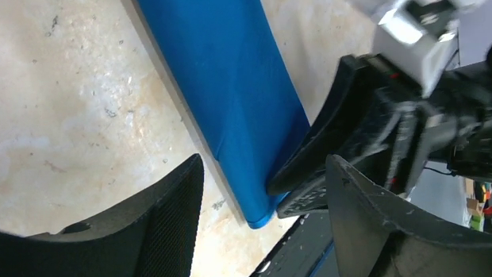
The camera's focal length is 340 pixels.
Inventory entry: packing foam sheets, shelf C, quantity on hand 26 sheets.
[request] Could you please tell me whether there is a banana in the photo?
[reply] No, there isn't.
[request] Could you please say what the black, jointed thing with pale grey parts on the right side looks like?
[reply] Part of a robotic hand or gripper
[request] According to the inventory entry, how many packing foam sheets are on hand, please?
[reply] 26 sheets
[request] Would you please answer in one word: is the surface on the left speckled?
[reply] Yes
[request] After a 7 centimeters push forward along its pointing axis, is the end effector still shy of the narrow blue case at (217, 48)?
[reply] yes
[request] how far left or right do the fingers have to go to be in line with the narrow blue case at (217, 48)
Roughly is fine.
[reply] left by 3 centimeters
